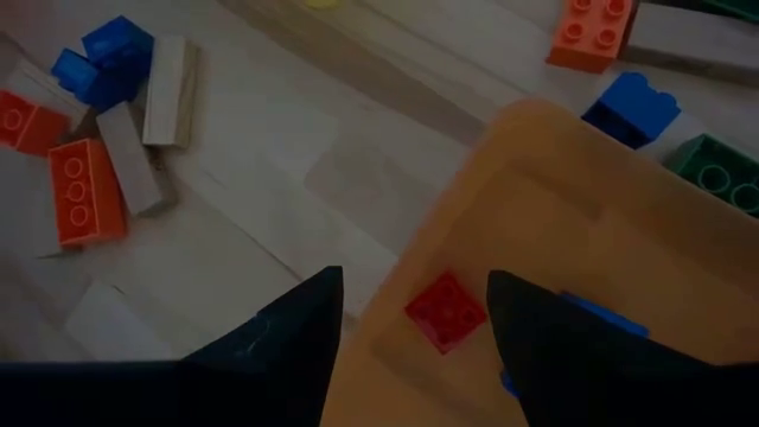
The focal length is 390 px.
sideways + vertical offset from gripper axis to the small red brick at (445, 311)
Use metres. Use signs: + is left and up.

[-0.021, -0.062]

Is the orange tray at (593, 214) leftwards compared to the claw? Write 1 for yes and 0 for no.

0

Would the hand remain short of the orange tray at (593, 214) following a 0.16 m forward move along its axis? Write 1 for yes and 0 for no.

0

